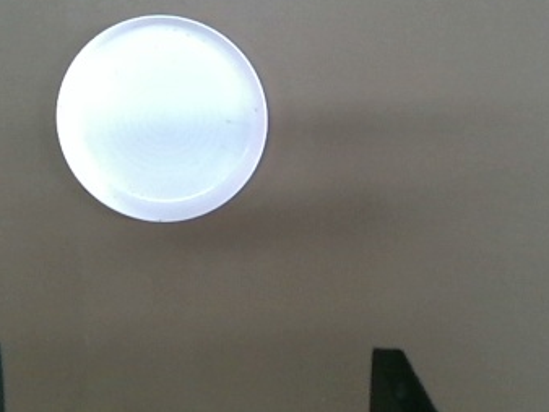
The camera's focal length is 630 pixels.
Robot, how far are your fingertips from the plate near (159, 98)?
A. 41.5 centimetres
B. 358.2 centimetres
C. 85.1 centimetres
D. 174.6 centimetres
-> A. 41.5 centimetres
